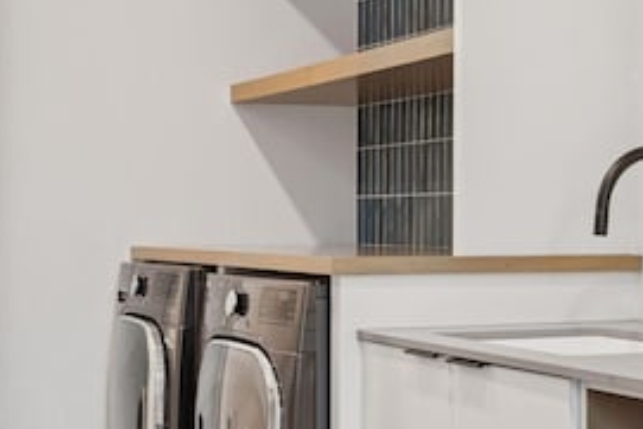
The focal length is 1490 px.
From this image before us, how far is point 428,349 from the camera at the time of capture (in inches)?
99.4

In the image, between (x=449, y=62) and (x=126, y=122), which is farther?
(x=126, y=122)

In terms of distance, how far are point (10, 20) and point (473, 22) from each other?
145cm

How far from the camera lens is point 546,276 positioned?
2.98 metres

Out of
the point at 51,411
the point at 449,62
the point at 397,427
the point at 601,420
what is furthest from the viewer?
the point at 51,411

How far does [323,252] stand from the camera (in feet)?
11.0

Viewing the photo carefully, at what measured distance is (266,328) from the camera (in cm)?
293

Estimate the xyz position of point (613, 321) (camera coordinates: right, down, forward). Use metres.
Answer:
(0.60, 0.22, 3.03)

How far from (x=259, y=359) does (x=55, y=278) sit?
1.18 m

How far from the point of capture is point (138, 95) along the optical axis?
405cm

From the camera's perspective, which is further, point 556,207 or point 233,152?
point 233,152

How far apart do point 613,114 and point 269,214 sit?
133cm

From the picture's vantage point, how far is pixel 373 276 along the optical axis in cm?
280

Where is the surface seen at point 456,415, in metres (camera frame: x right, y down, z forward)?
(0.22, 0.33, 2.44)

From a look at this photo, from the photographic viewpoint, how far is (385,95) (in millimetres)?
3999

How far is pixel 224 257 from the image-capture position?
325 cm

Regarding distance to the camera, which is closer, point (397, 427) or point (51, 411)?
point (397, 427)

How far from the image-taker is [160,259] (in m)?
3.76

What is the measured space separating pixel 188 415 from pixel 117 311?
56 centimetres

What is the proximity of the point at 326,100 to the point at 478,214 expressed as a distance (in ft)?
3.98

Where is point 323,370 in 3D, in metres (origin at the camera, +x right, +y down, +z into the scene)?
(0.00, 0.29, 2.79)

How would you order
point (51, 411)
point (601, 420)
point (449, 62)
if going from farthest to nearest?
1. point (51, 411)
2. point (449, 62)
3. point (601, 420)

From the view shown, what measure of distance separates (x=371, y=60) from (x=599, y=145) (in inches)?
22.8
